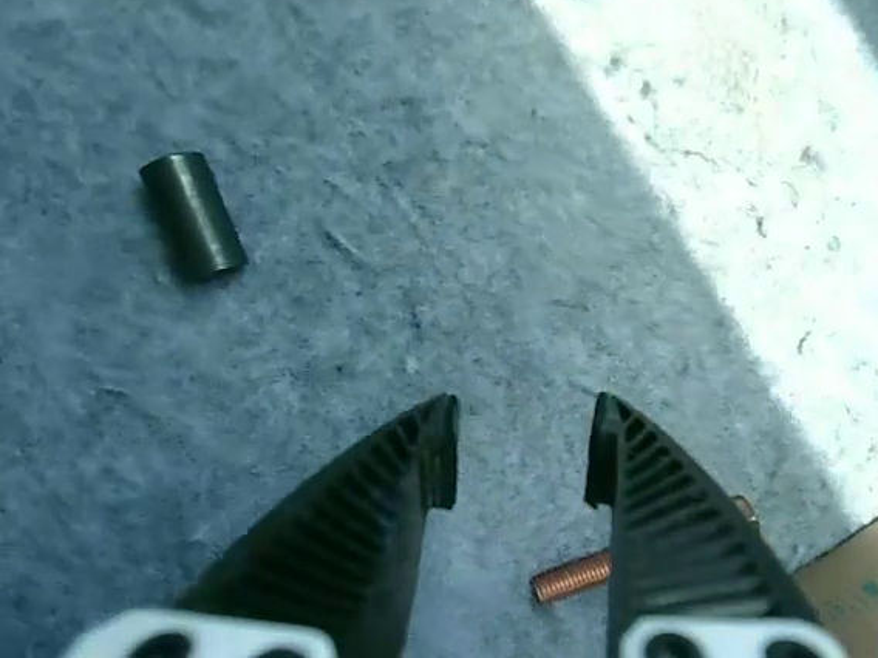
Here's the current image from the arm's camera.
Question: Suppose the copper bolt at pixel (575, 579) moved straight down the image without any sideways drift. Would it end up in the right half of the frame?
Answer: yes

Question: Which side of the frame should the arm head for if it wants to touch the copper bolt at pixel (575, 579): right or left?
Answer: right

